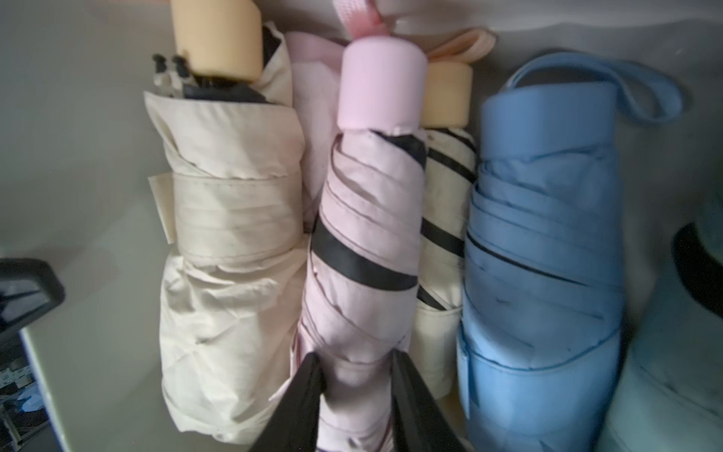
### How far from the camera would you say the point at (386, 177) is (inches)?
3

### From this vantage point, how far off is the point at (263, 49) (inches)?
4

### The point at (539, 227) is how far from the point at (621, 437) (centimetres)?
8

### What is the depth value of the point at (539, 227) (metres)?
0.09

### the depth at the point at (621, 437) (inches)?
4

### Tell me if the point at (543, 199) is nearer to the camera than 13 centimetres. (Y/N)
Y

